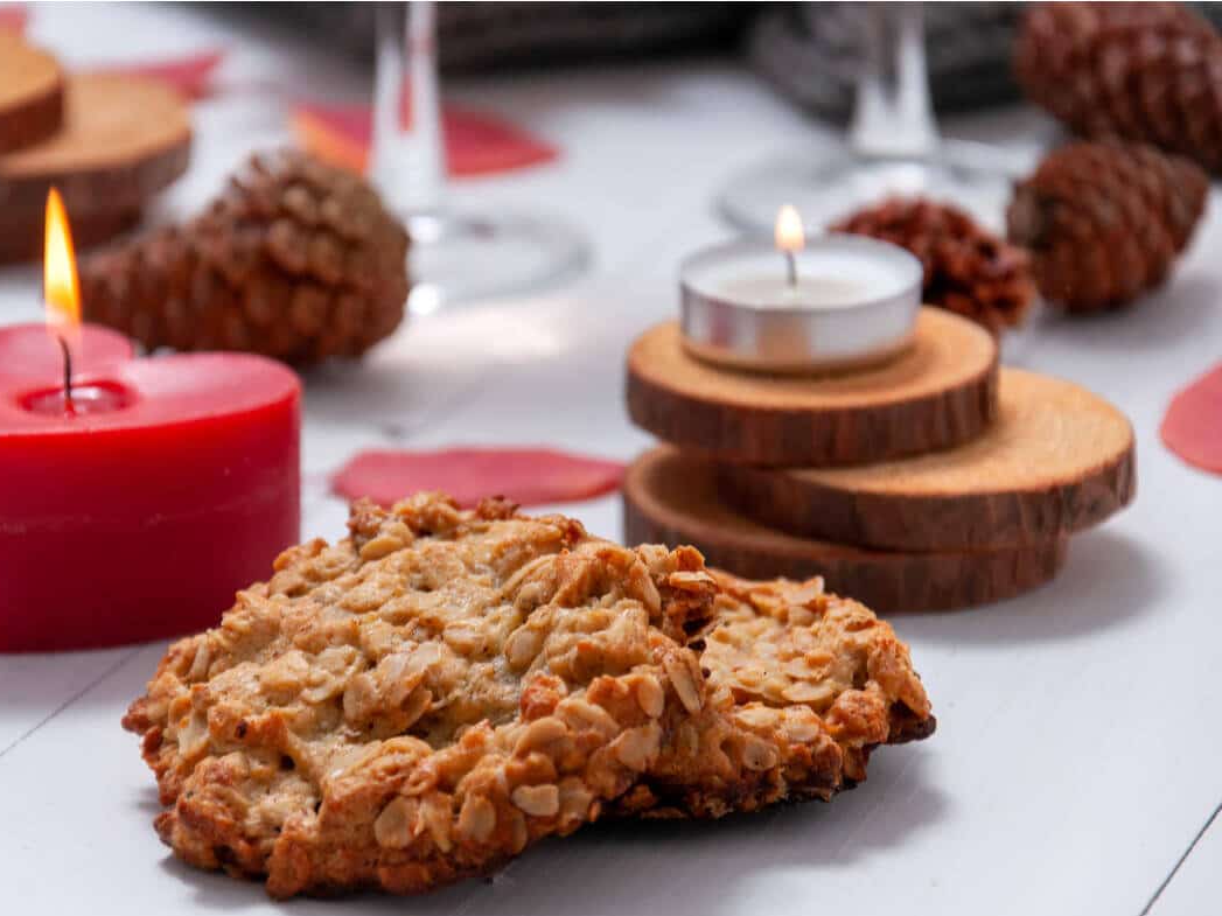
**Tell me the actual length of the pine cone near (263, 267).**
5.9 cm, roughly.

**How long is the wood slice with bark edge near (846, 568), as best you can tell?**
I make the wood slice with bark edge near (846, 568) about 6.7 cm.

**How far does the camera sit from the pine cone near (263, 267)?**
58.5 cm.

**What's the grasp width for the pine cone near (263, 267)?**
3.6 cm, roughly.

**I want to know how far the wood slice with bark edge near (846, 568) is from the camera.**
Roughly 50.0 cm from the viewpoint.

